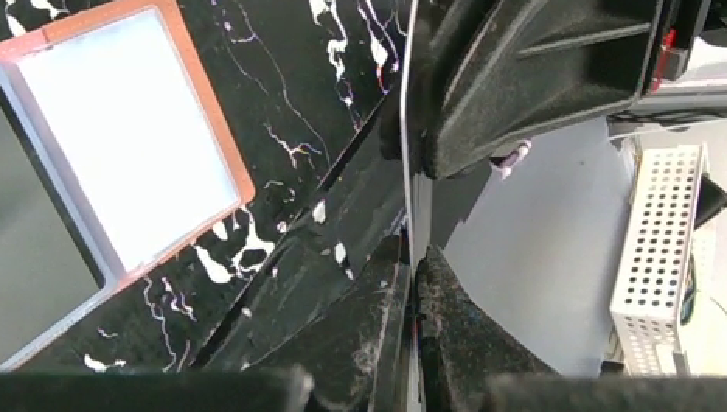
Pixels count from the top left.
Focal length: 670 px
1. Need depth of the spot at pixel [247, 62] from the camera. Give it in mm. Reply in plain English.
From the lens, the spot at pixel [247, 62] is about 337 millimetres away.
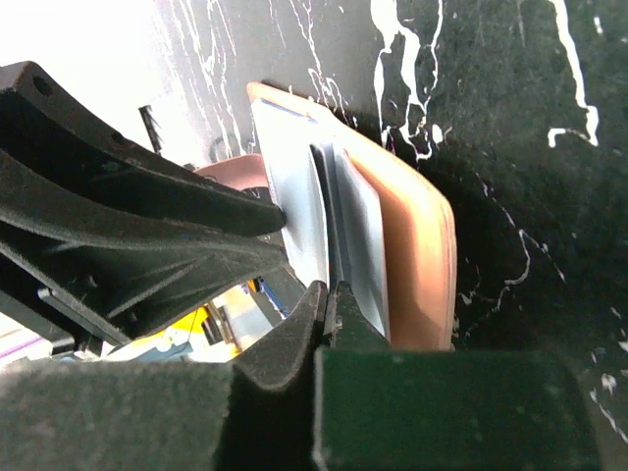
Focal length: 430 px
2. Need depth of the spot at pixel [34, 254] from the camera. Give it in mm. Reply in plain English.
From the lens, the spot at pixel [34, 254] is about 158 millimetres away.
